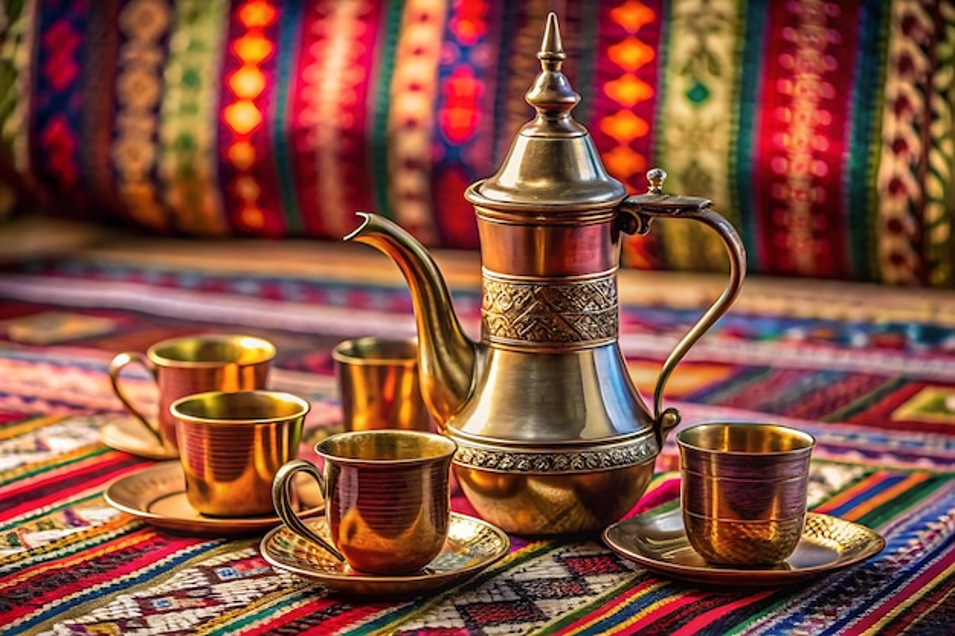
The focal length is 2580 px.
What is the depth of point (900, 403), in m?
1.57
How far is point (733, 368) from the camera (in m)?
1.68
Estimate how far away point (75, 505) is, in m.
1.32
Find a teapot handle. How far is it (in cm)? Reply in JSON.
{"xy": [719, 308], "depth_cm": 123.1}
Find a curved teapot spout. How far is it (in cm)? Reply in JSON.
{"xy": [429, 318], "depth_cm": 127.4}
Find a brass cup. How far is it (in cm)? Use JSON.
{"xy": [377, 497], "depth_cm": 115.1}
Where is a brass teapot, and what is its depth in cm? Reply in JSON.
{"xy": [546, 325], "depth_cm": 123.6}
